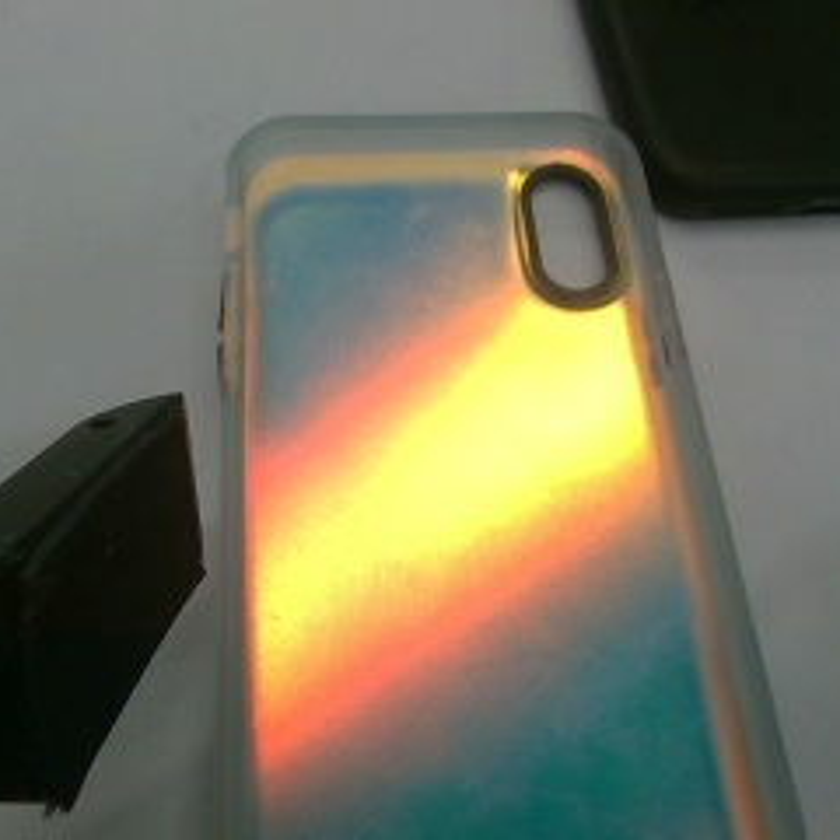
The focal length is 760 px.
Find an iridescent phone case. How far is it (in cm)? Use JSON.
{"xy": [495, 684], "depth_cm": 10.9}
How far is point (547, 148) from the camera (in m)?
0.15
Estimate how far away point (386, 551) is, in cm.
11.5
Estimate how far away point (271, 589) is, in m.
0.11
